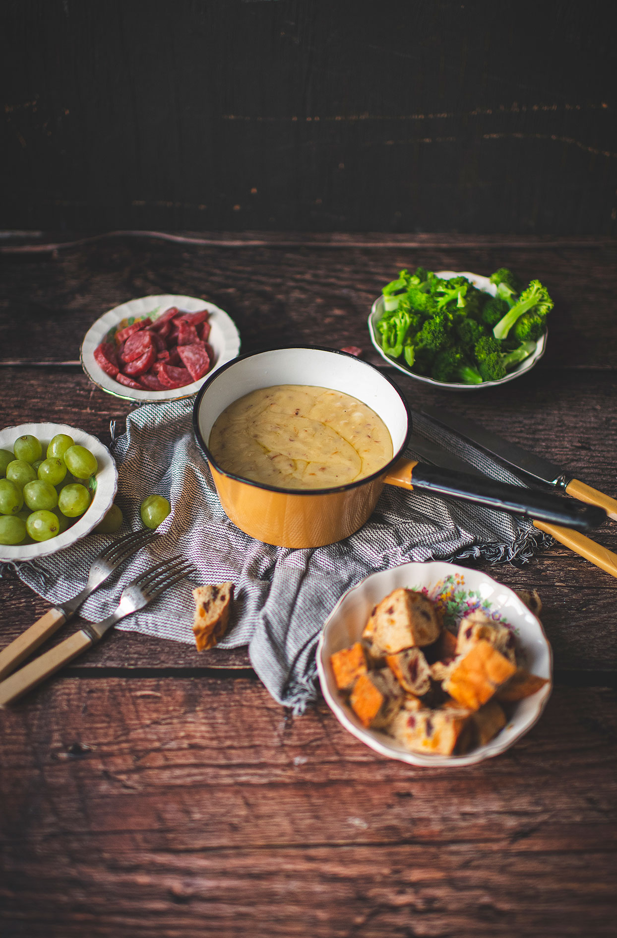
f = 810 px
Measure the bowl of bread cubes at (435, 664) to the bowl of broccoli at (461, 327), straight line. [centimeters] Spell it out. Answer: thirty-three centimetres
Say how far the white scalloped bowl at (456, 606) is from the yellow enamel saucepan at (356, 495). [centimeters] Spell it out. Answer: nine centimetres
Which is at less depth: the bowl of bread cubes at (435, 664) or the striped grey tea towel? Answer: the bowl of bread cubes
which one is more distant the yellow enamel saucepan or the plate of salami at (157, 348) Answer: the plate of salami
